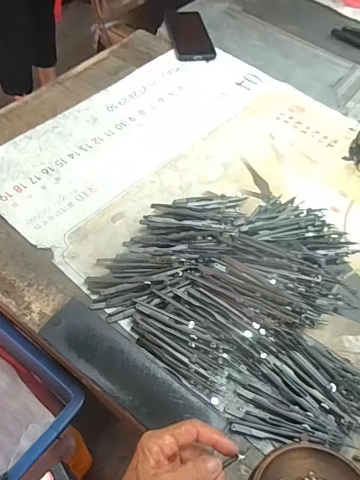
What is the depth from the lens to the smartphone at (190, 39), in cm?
79.4
